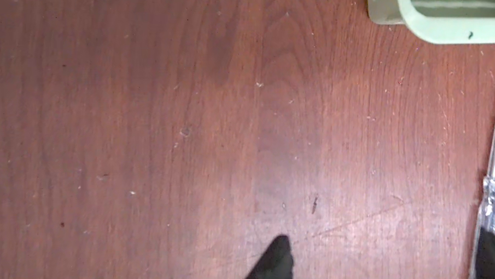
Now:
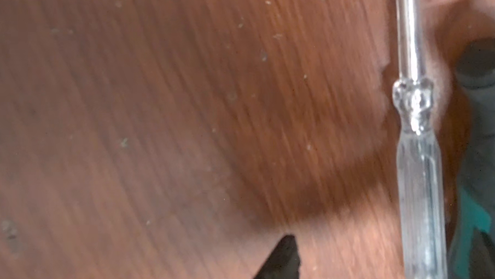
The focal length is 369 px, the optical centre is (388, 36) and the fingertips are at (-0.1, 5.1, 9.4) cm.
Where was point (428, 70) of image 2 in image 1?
out of view
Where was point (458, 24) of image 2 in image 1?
out of view
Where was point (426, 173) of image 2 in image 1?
[491, 223]
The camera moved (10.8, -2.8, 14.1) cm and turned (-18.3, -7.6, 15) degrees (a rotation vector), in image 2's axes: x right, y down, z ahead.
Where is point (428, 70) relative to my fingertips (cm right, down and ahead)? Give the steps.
In image 1: out of view, so can't triangulate
Depth by eye ≈ 11.6 cm
Right of the camera = (x − centre x) × depth ÷ focal length = (428 − 388) × 11.6 ÷ 369 = 1.3 cm
Down from the camera = (y − centre y) × depth ÷ focal length = (70 − 36) × 11.6 ÷ 369 = 1.1 cm
Offset = (right, down, depth) − fingertips = (1.3, 1.1, 11.6) − (-0.1, 5.1, 9.4) = (1.4, -4.0, 2.2) cm
Between the fingers? no
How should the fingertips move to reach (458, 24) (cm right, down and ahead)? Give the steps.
In image 1: out of view, so can't triangulate
Depth by eye ≈ 11.5 cm
Right of the camera = (x − centre x) × depth ÷ focal length = (458 − 388) × 11.5 ÷ 369 = 2.2 cm
Down from the camera = (y − centre y) × depth ÷ focal length = (24 − 36) × 11.5 ÷ 369 = -0.4 cm
Offset = (right, down, depth) − fingertips = (2.2, -0.4, 11.5) − (-0.1, 5.1, 9.4) = (2.3, -5.5, 2.1) cm
Between the fingers? no
